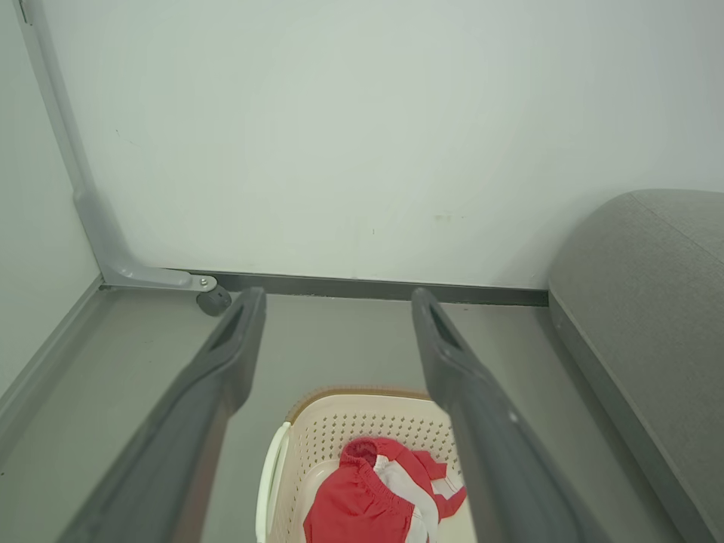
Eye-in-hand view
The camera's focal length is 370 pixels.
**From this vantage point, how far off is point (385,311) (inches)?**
29.7

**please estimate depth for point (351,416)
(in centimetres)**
44.7

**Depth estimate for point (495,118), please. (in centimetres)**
58.2

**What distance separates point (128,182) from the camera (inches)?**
22.7

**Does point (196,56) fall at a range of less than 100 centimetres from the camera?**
yes

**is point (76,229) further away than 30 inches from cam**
no

